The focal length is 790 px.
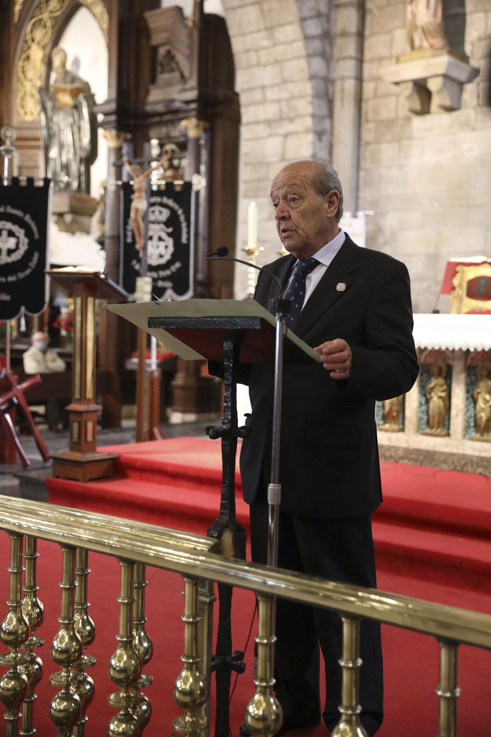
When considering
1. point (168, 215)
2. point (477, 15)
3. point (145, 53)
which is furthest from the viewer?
point (145, 53)

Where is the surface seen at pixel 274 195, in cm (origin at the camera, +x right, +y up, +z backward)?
(7, 41, -185)

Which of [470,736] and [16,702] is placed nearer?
[16,702]

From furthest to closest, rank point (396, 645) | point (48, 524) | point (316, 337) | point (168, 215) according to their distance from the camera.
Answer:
point (168, 215)
point (396, 645)
point (316, 337)
point (48, 524)

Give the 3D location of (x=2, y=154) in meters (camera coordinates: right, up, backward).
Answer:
(-3.33, 2.93, -10.77)

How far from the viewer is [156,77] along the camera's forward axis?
956cm

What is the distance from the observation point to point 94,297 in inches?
188

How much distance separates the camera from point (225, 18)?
7.30 meters

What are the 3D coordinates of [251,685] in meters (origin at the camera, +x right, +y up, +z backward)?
(0.02, -0.93, -2.32)

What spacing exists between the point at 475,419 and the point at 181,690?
3.30 metres

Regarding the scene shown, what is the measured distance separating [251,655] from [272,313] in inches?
57.5

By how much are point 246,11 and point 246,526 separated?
15.4 feet

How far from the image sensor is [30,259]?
603 centimetres

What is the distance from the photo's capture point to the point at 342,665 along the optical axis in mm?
1146

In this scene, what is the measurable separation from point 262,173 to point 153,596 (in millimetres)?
4503

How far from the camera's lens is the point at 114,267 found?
380 inches

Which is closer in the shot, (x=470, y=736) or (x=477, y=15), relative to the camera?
(x=470, y=736)

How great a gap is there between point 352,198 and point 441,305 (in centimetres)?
123

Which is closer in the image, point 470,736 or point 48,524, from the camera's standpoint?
point 48,524

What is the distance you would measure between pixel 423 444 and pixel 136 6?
290 inches

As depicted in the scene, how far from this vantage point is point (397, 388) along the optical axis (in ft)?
5.78

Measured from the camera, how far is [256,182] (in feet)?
22.4

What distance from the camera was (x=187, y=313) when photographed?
63.0 inches
